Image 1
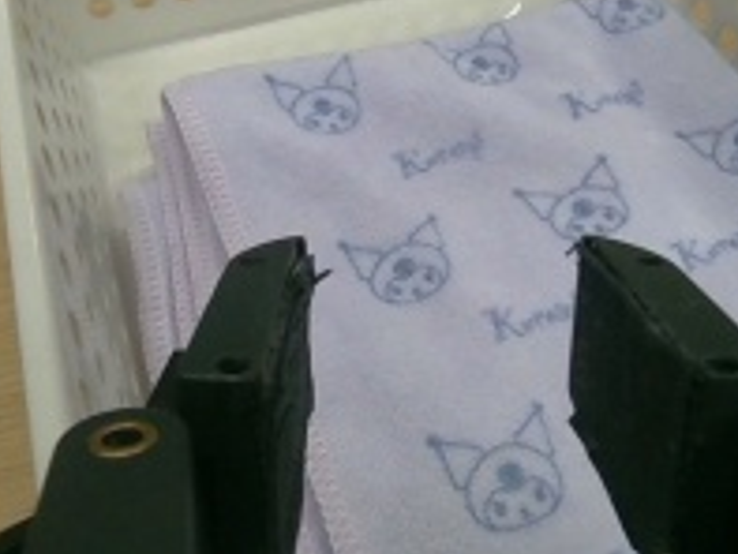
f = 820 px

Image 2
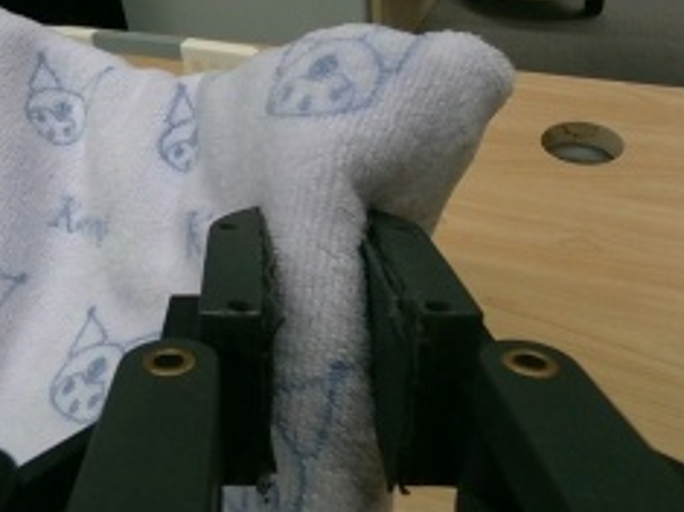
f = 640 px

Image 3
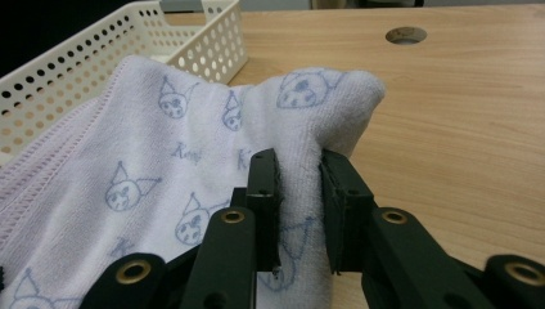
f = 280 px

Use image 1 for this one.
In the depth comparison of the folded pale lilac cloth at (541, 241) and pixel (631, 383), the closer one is pixel (631, 383).
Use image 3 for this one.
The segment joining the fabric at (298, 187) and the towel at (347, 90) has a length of 1.4 inches.
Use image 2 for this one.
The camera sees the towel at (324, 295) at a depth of 3.5 inches.
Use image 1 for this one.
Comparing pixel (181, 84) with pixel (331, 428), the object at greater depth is pixel (181, 84).
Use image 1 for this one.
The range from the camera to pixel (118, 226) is 9.9 inches.
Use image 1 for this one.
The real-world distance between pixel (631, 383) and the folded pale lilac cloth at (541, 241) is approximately 5.3 inches.
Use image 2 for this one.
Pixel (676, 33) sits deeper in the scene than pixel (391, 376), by 63.7 inches.
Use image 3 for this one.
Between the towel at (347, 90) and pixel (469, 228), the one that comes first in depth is the towel at (347, 90).
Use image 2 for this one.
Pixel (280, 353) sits 3.5 inches from the camera.
